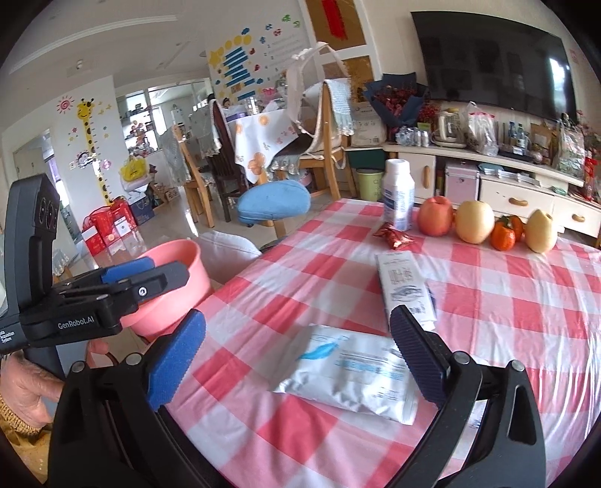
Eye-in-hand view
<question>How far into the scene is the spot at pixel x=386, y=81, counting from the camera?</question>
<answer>1.22 m</answer>
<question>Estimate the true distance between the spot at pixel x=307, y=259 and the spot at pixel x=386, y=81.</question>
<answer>1.55 m</answer>
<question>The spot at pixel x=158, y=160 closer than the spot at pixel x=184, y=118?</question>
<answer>yes</answer>
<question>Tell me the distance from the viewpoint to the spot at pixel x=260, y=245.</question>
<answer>1.44 m</answer>
